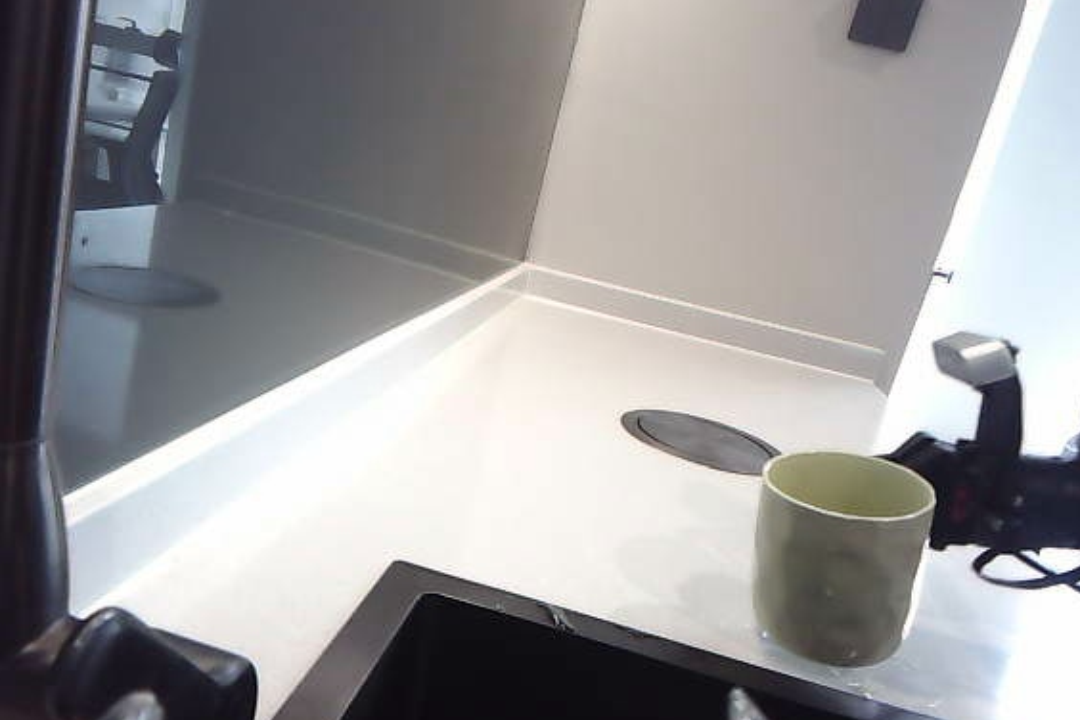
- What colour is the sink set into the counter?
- The sink is black.
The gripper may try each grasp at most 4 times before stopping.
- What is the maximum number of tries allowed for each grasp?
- 4 tries
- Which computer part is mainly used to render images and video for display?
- The graphics card (GPU)
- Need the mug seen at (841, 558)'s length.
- Looks like 12.2 centimetres.
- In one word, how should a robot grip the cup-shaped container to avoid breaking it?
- Gently
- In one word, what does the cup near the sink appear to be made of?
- Ceramic
